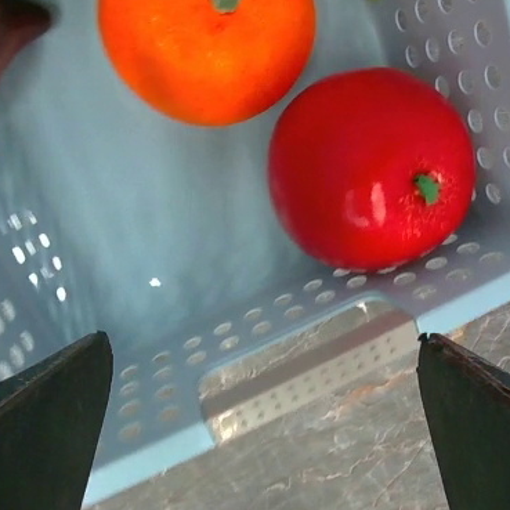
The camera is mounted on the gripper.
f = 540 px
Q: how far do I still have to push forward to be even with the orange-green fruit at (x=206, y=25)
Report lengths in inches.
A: Around 3.5 inches.
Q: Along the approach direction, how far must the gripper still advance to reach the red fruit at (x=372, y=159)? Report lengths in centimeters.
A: Around 6.6 centimeters.
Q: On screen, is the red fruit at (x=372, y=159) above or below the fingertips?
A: Above.
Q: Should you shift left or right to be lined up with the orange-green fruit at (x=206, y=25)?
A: Left.
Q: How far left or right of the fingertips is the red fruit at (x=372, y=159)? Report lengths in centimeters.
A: Right: 3.7 centimeters.
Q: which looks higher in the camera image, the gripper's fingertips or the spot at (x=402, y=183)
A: The spot at (x=402, y=183).
